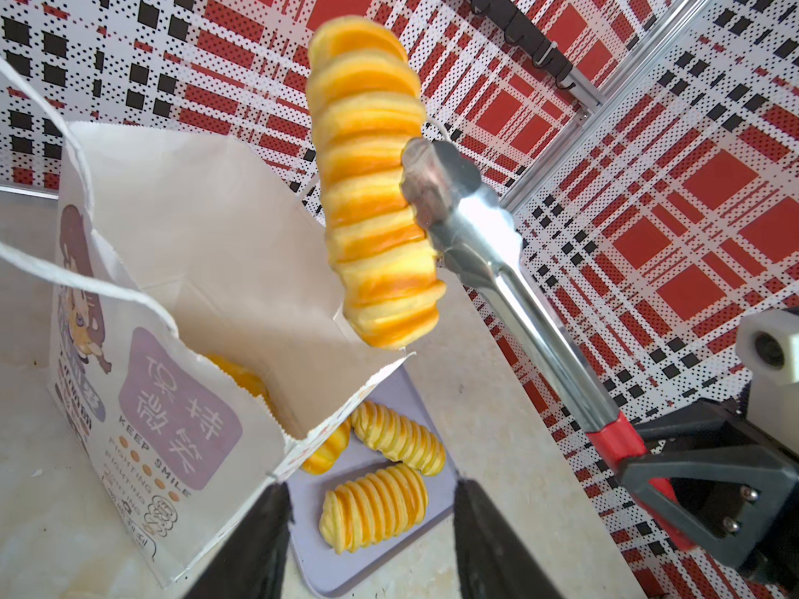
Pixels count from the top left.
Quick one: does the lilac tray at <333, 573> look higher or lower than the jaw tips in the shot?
In the shot, the lilac tray at <333, 573> appears lower than the jaw tips.
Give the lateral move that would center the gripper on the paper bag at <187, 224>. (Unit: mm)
Maybe 157 millimeters left.
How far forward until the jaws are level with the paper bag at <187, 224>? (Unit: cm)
It's 25.2 centimeters.
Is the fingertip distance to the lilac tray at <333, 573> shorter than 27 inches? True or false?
True.
